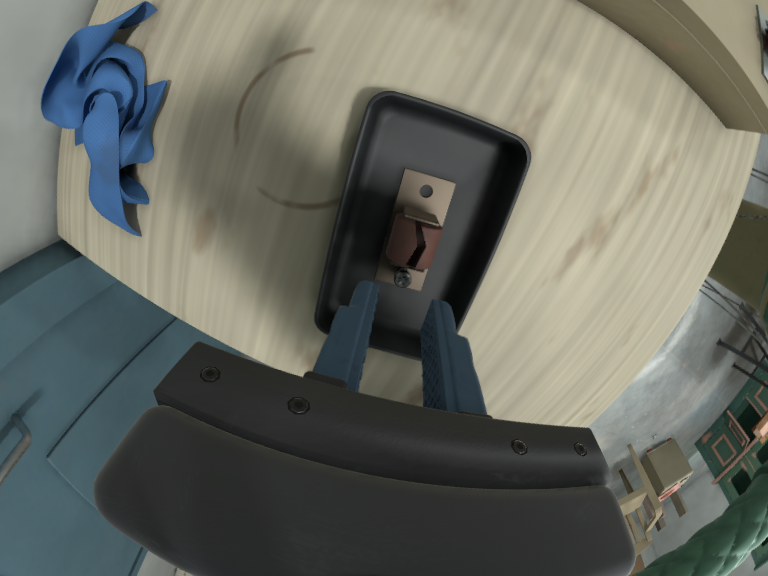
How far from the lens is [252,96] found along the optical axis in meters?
0.154

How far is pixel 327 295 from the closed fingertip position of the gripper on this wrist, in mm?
68

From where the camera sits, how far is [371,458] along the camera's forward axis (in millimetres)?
49

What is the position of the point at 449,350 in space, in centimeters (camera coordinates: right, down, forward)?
(2.5, 2.4, 11.0)

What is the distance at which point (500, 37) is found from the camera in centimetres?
12.8

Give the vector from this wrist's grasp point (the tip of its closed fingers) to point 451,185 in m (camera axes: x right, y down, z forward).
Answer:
(0.031, -0.070, 0.014)

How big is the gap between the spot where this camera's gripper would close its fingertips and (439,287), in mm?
57

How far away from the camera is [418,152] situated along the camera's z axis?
0.163m

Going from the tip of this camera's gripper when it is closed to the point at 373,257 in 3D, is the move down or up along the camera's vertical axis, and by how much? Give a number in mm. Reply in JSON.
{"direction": "up", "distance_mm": 30}

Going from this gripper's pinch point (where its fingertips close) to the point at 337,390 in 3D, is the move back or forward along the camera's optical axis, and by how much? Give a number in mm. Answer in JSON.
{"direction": "back", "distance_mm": 89}

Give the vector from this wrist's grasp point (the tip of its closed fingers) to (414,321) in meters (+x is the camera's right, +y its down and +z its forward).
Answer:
(0.013, 0.014, 0.061)

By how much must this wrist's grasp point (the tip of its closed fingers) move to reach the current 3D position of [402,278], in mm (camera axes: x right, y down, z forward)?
(3, -16, 33)

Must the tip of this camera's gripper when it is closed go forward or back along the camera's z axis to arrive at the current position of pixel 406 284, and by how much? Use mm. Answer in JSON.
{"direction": "forward", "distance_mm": 31}

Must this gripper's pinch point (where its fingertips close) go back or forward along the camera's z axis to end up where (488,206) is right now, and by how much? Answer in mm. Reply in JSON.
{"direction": "forward", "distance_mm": 20}

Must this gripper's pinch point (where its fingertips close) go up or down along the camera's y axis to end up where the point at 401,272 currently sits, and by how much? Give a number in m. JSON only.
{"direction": "up", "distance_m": 0.019}

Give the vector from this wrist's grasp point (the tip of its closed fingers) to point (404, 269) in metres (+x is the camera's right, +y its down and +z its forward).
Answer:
(0.005, -0.022, 0.039)

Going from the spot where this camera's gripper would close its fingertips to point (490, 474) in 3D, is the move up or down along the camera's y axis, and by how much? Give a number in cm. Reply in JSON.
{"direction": "down", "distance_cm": 2.8}
